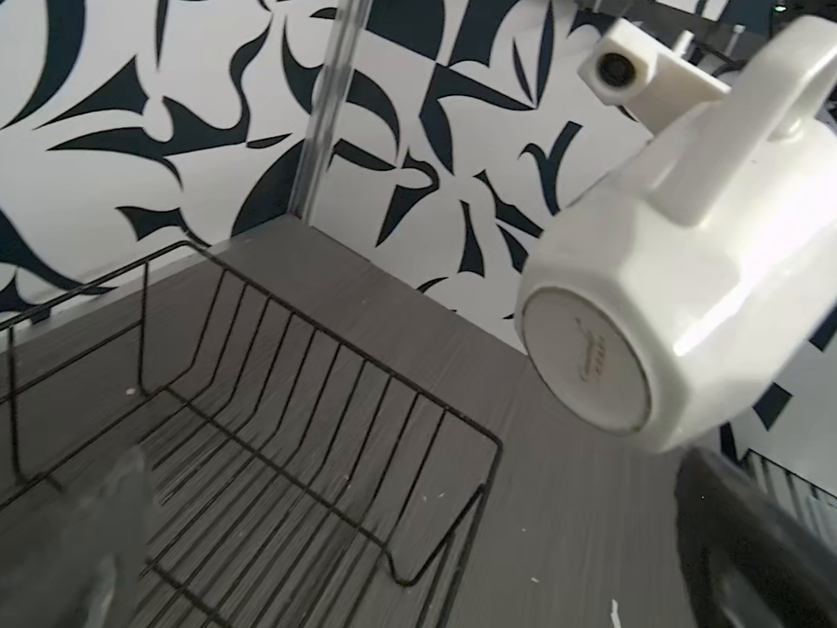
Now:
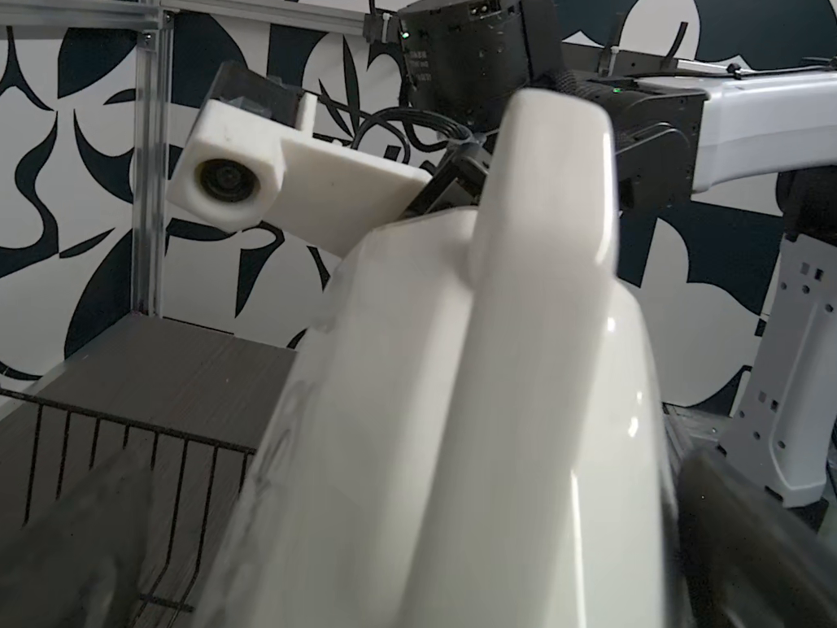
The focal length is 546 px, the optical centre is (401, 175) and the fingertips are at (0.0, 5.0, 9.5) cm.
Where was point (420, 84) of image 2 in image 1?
[724, 54]
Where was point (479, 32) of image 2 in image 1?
out of view
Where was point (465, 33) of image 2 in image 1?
out of view
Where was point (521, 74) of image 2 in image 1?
out of view
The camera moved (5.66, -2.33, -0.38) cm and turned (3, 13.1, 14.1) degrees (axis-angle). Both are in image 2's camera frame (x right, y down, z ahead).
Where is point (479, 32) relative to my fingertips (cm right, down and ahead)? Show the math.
In image 1: out of view, so can't triangulate
Estimated depth ≈ 23.7 cm
Right of the camera ≈ 3.4 cm
Down from the camera ≈ -5.8 cm
From the fingertips = (right, down, depth) - fingertips = (3.4, -5.8, 23.7) - (0.0, 5.0, 9.5) = (3.4, -10.8, 14.2) cm
Would the fingertips close on that exact spot? no
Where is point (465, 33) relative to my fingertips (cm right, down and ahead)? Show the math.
In image 1: out of view, so can't triangulate
Estimated depth ≈ 23.6 cm
Right of the camera ≈ 2.8 cm
Down from the camera ≈ -5.7 cm
From the fingertips = (right, down, depth) - fingertips = (2.8, -5.7, 23.6) - (0.0, 5.0, 9.5) = (2.8, -10.7, 14.1) cm
Would the fingertips close on that exact spot? no
